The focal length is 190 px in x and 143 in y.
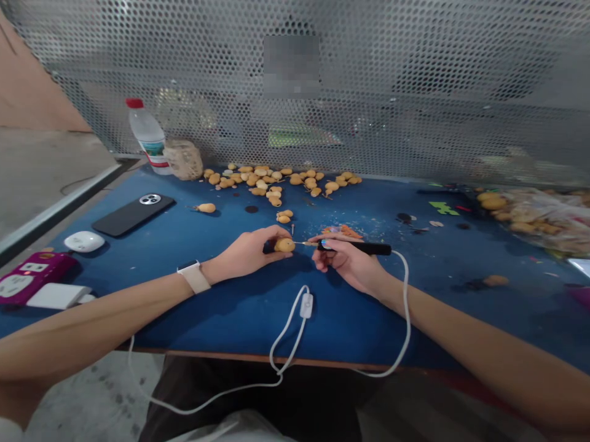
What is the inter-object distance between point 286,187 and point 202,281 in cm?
38.8

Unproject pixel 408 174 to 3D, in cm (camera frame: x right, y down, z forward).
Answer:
(34.2, -19.1, 66.1)

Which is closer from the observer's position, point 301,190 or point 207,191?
point 207,191

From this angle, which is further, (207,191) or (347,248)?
(207,191)

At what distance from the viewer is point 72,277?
249 millimetres

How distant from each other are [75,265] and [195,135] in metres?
0.524

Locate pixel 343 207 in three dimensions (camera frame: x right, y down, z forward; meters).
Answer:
(0.120, -0.045, 0.516)

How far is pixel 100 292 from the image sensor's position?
0.819 feet

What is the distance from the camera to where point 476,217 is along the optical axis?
1.907 ft

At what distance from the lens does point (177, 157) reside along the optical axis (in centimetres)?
42.8

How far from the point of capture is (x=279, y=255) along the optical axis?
32.4 cm

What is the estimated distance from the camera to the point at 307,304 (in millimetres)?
292

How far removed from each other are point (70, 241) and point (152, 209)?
156mm

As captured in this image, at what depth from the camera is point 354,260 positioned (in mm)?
290

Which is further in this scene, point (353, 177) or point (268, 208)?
point (353, 177)

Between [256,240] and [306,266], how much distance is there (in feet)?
0.391

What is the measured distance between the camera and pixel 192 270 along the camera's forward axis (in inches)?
9.59

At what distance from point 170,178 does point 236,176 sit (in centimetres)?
19.0

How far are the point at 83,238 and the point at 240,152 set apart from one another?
47.7cm

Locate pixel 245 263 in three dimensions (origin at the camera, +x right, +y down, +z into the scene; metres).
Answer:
(-0.077, 0.087, 0.285)

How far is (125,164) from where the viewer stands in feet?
1.845

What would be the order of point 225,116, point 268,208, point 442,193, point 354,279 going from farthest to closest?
point 442,193, point 225,116, point 268,208, point 354,279

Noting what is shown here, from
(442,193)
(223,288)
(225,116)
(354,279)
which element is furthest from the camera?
(442,193)
